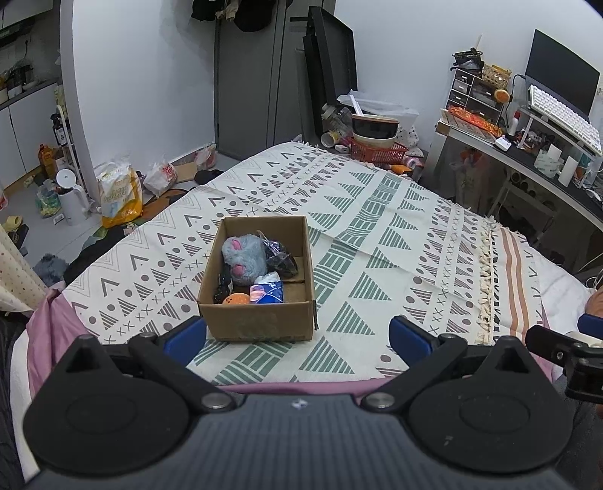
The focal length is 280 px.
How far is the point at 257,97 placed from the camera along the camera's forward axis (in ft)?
4.805

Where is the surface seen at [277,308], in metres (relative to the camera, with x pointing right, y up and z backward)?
(-0.027, -0.071, -0.346)

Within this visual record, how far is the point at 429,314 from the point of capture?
465 millimetres

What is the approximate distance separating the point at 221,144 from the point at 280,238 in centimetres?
157.7

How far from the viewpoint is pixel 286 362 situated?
0.377 meters

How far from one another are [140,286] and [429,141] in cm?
123.5

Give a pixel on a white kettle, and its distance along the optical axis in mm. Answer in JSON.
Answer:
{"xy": [74, 199], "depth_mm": 1097}

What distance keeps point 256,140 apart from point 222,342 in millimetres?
1514

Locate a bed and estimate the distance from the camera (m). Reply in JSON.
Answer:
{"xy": [377, 210], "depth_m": 0.681}

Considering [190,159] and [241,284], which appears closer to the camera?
[241,284]

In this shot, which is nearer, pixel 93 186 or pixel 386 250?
pixel 386 250

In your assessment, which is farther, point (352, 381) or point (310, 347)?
point (310, 347)

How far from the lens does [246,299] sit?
427mm

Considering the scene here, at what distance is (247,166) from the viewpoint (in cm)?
79.4

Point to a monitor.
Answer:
[561, 71]

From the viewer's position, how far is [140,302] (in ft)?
1.474

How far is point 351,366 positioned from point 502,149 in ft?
2.361

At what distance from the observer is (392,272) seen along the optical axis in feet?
1.715

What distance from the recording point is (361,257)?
1.803ft

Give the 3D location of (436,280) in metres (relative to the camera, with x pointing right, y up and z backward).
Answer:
(0.282, -0.059, -0.526)
